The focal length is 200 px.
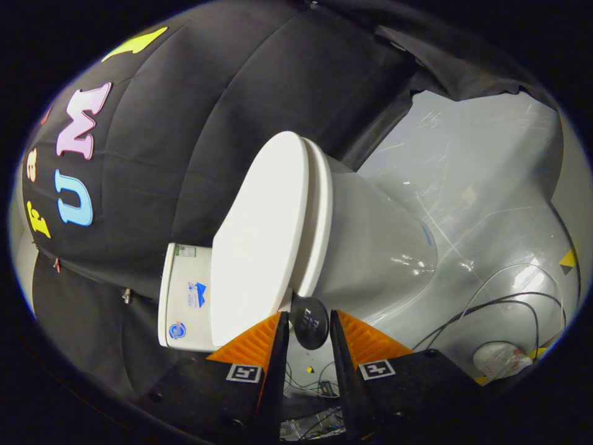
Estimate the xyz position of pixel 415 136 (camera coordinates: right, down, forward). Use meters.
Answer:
(0.403, -0.349, 0.552)

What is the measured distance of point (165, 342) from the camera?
31.0 cm

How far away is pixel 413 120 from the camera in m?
0.568

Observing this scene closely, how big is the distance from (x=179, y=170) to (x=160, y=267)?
0.657 m

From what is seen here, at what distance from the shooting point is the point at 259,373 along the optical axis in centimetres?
6.1

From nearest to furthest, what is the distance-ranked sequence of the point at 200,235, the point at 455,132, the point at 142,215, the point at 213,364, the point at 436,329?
the point at 213,364, the point at 436,329, the point at 455,132, the point at 142,215, the point at 200,235

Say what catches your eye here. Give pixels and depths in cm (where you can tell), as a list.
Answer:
- black cloth wall [184, 154]: 57.1 cm
- white toilet [363, 247]
- glossy grey floor [481, 186]

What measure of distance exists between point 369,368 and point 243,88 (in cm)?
69.8

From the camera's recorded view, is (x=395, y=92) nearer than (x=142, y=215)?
Yes

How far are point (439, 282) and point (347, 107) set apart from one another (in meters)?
0.676

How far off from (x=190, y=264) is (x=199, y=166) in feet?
1.227

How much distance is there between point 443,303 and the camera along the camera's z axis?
350 millimetres

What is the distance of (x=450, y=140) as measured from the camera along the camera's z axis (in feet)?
1.434

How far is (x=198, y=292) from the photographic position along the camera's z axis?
459mm

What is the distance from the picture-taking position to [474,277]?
0.311 m

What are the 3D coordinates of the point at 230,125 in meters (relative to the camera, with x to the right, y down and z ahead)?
(-0.212, -0.350, 0.548)

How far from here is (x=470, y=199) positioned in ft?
1.215

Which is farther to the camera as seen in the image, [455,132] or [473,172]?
[455,132]
